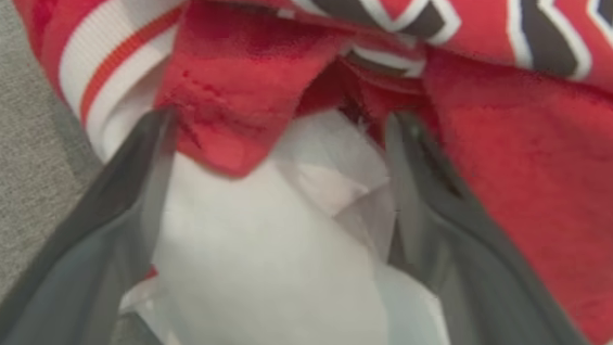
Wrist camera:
measured depth of the spot at pixel (531, 225): 0.114 m
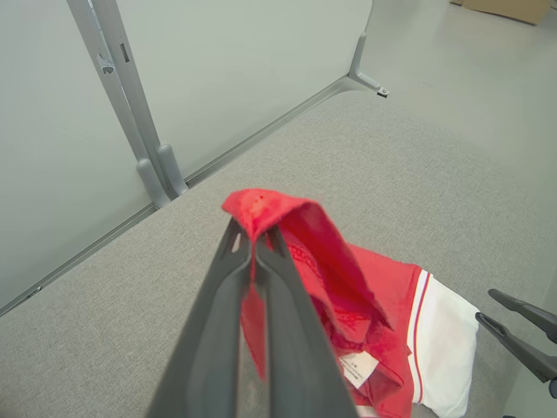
measured depth of the spot at pixel (278, 106): 0.963 m
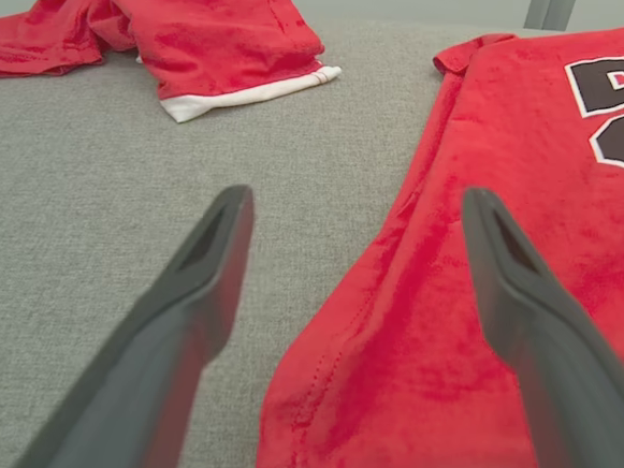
measured depth of the spot at pixel (285, 432): 0.163 m
